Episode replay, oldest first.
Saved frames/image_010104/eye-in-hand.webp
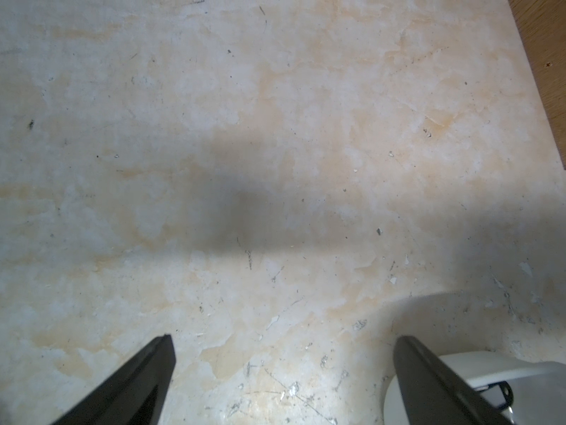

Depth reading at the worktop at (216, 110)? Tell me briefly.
About 0.233m from the camera.

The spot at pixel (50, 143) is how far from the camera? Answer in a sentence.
I'd say 0.208m.

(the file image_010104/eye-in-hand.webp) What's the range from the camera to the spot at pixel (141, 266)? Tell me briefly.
Maybe 0.201m.

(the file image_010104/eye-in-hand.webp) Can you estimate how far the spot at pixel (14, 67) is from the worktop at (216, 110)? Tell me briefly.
0.172m or so.

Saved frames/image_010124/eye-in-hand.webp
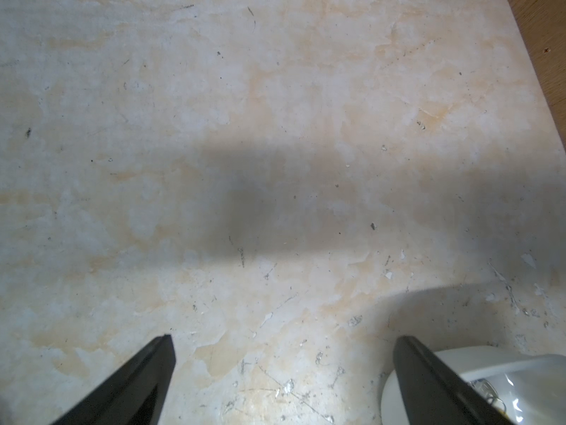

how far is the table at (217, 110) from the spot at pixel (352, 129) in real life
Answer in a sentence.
I'd say 0.139m.

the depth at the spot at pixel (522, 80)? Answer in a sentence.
Its depth is about 0.283m.

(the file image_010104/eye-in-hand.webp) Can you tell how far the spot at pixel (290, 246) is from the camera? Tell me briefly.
Close to 0.220m.

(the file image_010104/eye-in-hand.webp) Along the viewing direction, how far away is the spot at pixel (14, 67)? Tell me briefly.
Approximately 0.215m.

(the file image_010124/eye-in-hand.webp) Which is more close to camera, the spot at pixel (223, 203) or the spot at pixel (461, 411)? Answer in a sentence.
The closer one is the spot at pixel (461, 411).

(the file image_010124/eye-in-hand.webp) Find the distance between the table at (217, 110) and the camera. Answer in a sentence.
The table at (217, 110) sits about 0.238m away.

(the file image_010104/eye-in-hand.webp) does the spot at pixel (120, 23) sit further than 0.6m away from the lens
Nope.

